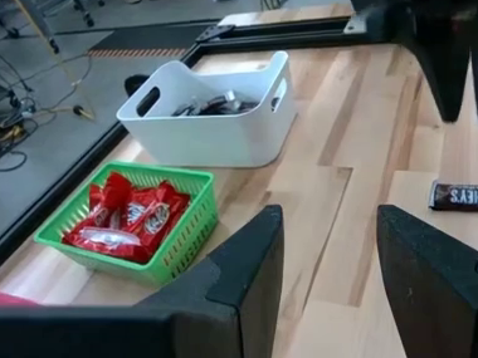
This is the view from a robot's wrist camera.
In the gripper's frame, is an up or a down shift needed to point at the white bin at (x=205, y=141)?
down
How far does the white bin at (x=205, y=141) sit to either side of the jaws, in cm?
11.1 cm left
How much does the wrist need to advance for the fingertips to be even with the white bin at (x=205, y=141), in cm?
34.0 cm
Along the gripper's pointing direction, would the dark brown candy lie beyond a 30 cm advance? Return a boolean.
false
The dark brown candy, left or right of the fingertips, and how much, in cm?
13.3 cm right
